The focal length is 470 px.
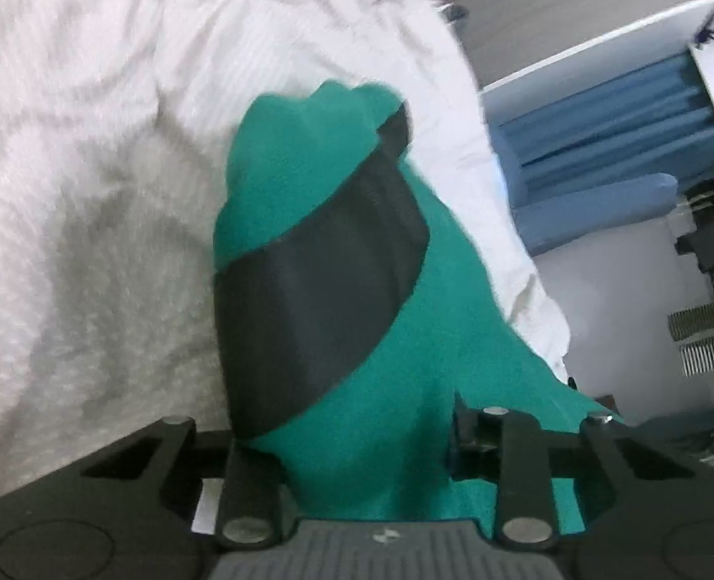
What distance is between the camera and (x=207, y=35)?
26.3 cm

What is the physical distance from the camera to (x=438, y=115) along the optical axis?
1.898 ft

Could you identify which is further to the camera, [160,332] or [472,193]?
[472,193]

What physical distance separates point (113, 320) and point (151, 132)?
99 mm

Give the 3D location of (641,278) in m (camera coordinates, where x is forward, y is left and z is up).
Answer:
(1.969, -1.348, 0.048)

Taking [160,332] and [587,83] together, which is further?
[587,83]

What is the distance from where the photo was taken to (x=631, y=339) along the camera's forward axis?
206.9cm

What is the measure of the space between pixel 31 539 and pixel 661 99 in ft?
7.614

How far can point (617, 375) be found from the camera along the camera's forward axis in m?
2.154

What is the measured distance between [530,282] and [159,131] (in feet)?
1.776

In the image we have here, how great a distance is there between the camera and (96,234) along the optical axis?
6.72 inches

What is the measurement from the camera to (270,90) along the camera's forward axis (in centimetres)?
29.9

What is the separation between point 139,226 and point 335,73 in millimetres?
289

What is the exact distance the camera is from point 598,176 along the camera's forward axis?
6.127 feet

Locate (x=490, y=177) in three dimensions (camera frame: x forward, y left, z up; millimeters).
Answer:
(662, -194, 164)

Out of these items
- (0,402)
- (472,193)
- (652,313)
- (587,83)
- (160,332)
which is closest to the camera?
(0,402)

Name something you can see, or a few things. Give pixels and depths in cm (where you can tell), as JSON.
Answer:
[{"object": "green garment", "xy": [441, 325]}, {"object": "white bedspread", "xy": [41, 261], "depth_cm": 14.7}]

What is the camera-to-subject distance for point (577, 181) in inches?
75.45
